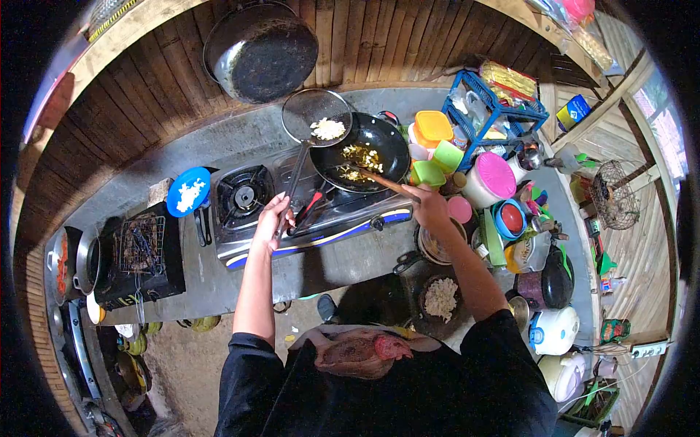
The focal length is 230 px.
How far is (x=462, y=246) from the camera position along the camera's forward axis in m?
0.416

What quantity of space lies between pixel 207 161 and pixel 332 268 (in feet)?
2.181

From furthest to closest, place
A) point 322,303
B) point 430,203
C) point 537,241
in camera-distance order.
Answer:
1. point 322,303
2. point 537,241
3. point 430,203

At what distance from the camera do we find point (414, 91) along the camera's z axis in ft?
2.420

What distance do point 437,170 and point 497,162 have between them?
281 millimetres

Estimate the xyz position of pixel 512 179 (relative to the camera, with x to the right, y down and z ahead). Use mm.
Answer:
(654, -203, 736)

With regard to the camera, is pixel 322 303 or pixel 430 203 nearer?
pixel 430 203

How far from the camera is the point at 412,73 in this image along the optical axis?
65.1 cm

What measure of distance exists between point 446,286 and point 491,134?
0.641 metres

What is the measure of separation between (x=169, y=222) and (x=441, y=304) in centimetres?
117.8

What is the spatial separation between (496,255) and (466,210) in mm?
229

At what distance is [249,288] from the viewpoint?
38.8 cm

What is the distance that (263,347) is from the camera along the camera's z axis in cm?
33.3

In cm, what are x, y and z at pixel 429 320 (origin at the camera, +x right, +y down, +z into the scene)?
(27.5, 33.4, 73.5)

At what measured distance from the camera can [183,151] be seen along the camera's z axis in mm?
629

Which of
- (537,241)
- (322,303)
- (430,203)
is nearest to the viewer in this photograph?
(430,203)

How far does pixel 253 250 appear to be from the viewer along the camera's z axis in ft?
1.380

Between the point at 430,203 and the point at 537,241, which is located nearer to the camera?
the point at 430,203

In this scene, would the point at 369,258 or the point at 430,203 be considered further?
the point at 369,258

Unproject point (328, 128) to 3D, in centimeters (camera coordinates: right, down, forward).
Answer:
(-7.5, -30.4, 62.8)

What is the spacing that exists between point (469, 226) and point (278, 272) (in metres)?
0.767

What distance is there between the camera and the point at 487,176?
28.59 inches

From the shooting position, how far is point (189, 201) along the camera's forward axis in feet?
2.289
